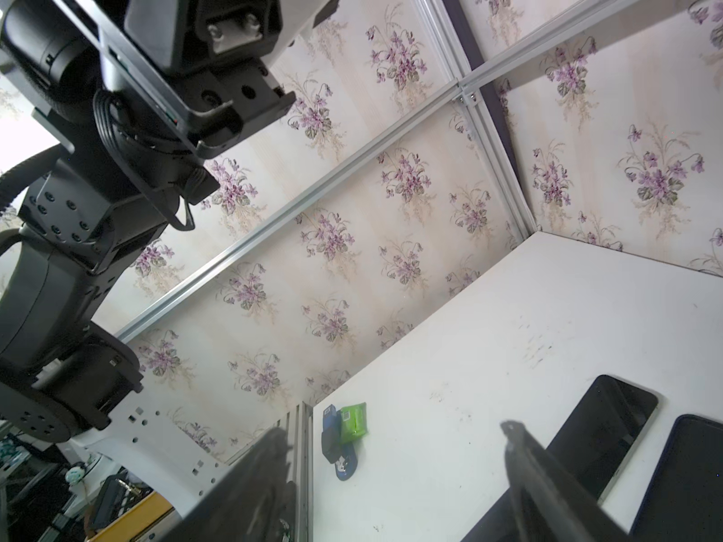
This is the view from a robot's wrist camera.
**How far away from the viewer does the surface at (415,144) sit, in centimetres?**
about 70.3 centimetres

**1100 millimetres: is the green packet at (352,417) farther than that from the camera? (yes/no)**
no

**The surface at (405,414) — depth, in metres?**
about 0.555 metres

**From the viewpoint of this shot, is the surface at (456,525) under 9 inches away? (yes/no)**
no

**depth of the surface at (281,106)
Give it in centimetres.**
about 17.4 centimetres

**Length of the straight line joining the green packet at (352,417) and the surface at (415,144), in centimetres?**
about 57.6 centimetres

